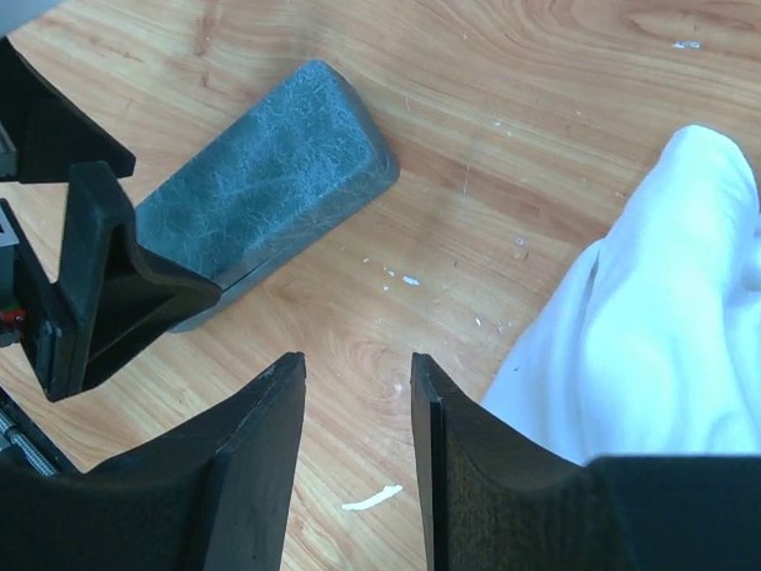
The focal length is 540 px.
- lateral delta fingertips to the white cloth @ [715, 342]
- Right by 3.8 in
